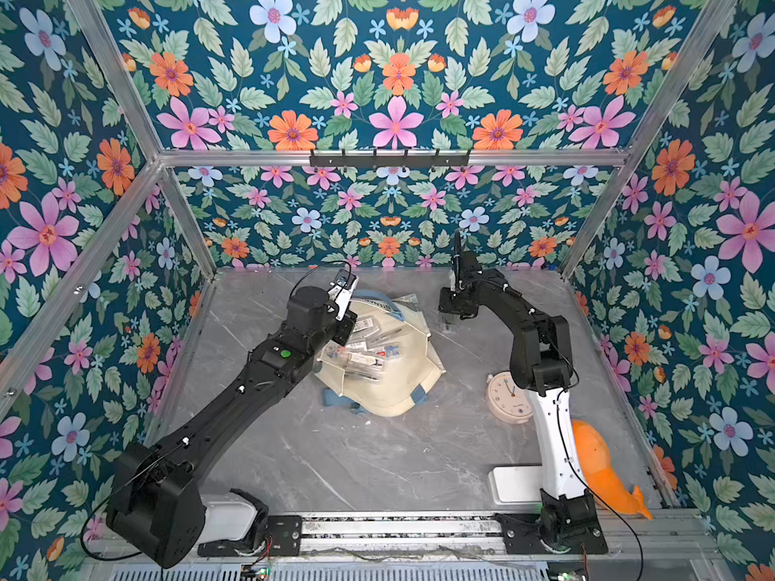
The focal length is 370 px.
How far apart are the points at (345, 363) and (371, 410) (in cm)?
16.9
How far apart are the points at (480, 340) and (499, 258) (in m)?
0.333
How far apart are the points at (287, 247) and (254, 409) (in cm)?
75.8
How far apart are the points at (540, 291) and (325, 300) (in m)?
0.835
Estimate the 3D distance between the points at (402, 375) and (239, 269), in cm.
68.0
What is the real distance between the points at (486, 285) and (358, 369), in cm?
38.5
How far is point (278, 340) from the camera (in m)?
0.629
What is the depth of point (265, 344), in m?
0.595
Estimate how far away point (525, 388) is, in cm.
68.5
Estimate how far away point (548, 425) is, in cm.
66.8
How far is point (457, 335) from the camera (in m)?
1.069
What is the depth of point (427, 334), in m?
0.808
